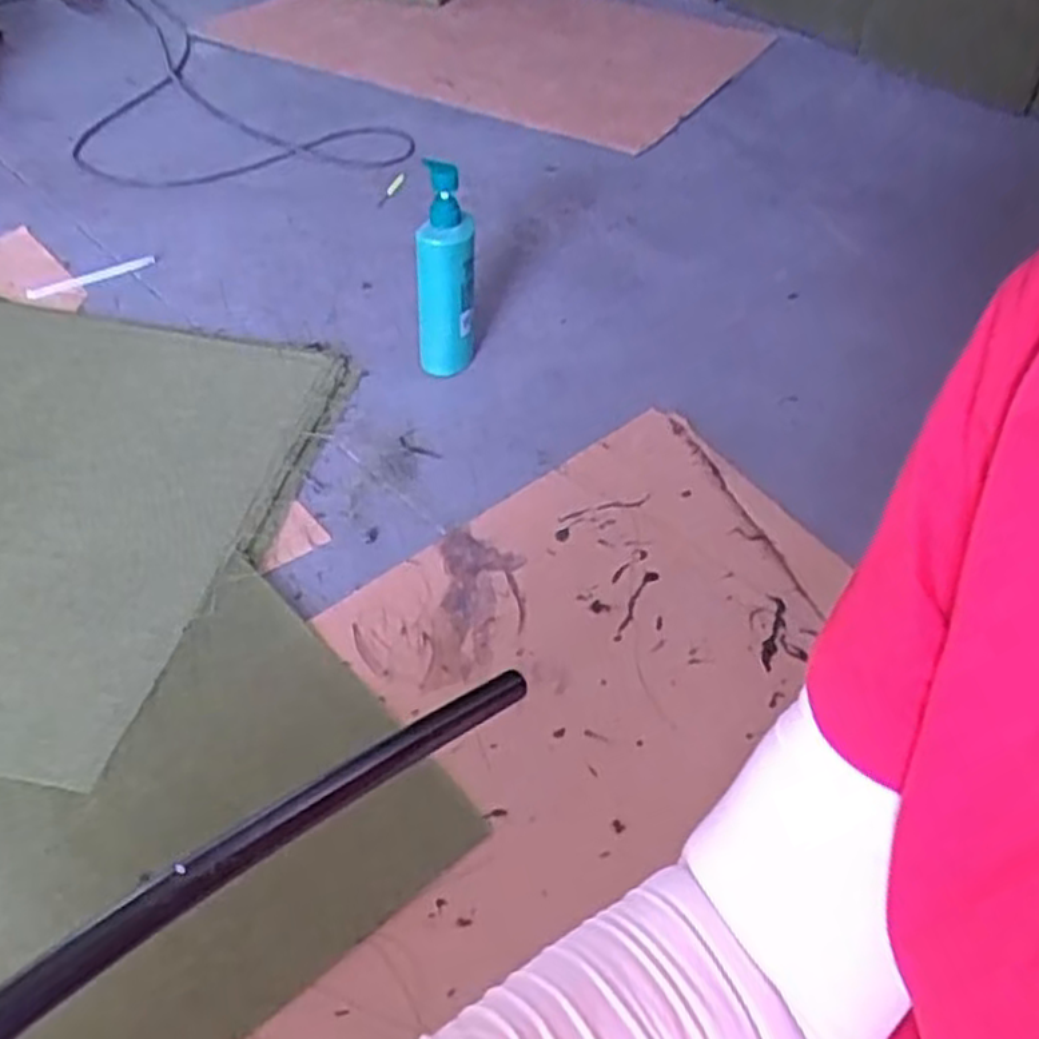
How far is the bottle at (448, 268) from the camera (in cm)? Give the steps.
Edges: (446, 162), (444, 377)
Real span: about 26.5 cm
Apparent span = sqrt((446 - 444)^2 + (377 - 162)^2) = 215 px
Focal length: about 980 px
Depth = focal length * real span / apparent span = 980 * 26.5 / 215 = 120.8 cm
